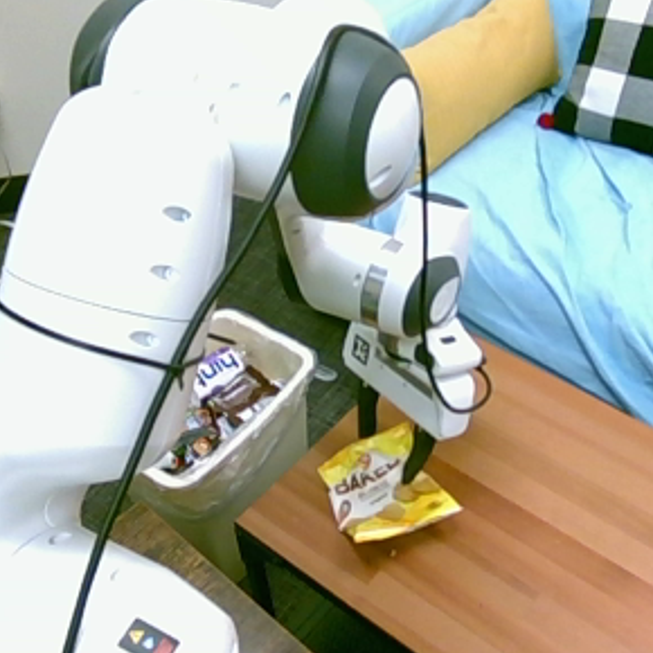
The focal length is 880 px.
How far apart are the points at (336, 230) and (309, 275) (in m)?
0.054
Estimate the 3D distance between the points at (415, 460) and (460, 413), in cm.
10.1
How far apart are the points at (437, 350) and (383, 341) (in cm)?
7.3
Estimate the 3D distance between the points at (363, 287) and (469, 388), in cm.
18.9
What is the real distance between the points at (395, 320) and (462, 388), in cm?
14.2
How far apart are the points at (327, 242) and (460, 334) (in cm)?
20.2
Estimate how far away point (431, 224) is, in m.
0.907
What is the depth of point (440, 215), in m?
0.915
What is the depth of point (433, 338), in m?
0.974
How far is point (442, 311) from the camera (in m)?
0.898
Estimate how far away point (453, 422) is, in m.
0.985
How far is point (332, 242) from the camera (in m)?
0.888
